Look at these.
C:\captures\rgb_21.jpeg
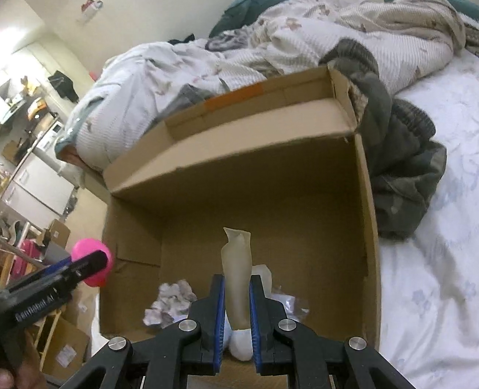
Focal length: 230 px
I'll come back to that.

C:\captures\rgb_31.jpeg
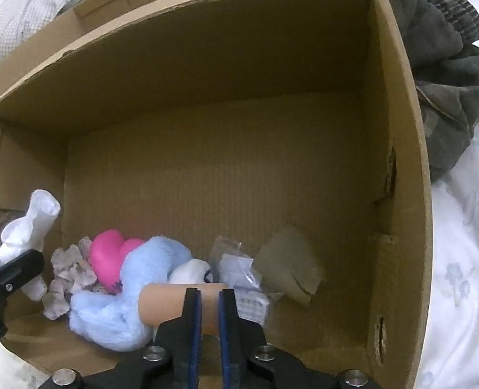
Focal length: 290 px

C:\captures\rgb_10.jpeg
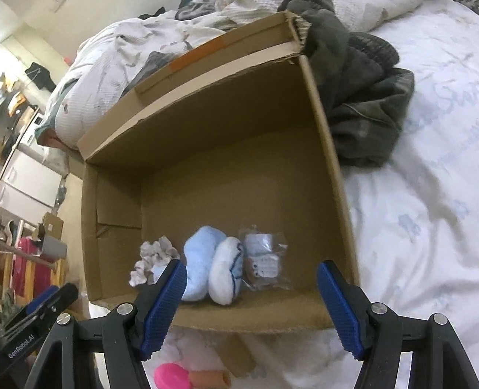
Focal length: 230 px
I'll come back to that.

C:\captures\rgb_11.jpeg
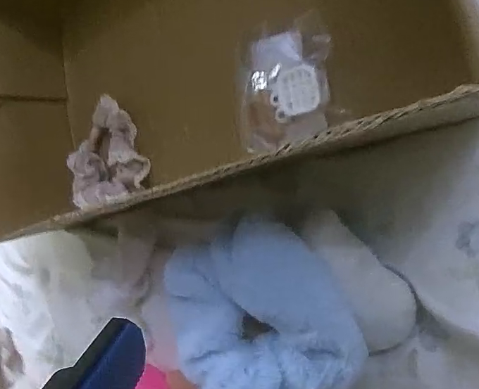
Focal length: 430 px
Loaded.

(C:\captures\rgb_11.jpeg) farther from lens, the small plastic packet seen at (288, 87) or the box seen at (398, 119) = the small plastic packet
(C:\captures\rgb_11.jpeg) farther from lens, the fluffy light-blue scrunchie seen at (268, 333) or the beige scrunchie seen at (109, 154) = the beige scrunchie
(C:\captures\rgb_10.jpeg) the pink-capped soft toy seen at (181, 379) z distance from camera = 190 mm
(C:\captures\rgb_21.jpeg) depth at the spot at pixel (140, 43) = 1228 mm
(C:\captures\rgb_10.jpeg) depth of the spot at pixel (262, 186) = 245 mm
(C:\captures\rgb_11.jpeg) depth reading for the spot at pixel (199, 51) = 241 mm
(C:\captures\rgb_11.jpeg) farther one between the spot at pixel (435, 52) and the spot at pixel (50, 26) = the spot at pixel (50, 26)
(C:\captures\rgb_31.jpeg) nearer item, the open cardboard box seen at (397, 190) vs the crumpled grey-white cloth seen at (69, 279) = the open cardboard box
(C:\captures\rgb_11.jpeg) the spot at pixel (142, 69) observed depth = 268 mm
